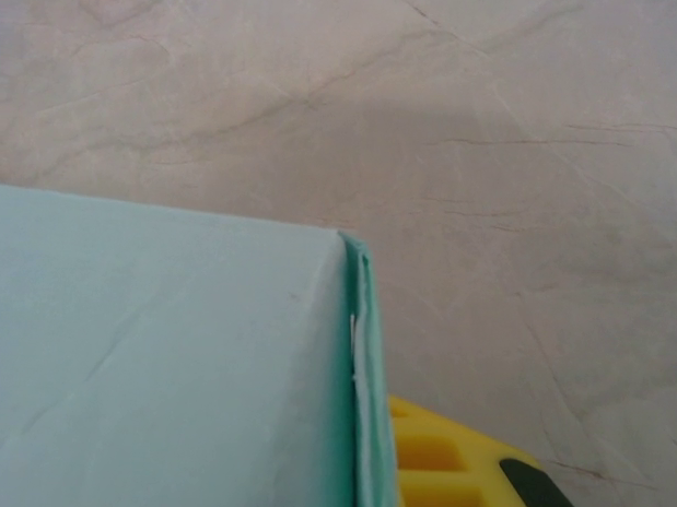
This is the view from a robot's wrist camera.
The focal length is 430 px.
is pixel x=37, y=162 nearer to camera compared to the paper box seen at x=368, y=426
no
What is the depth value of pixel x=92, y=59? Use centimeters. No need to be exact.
30 centimeters
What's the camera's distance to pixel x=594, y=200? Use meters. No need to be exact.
0.15 meters
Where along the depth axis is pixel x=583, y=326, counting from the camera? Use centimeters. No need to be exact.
14 centimeters
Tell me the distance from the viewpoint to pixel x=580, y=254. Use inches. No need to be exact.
6 inches
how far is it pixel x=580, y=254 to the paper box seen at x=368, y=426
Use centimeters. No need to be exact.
11 centimeters
